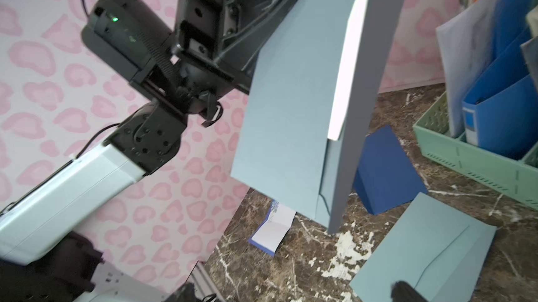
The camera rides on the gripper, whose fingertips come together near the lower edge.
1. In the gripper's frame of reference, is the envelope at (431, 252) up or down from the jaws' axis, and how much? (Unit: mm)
down: 180
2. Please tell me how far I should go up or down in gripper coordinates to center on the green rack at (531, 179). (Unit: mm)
down: 38
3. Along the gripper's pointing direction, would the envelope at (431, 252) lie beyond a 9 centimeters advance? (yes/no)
yes
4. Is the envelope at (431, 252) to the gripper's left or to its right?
right
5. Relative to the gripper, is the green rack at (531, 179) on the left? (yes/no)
no
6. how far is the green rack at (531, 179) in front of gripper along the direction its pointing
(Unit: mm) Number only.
179
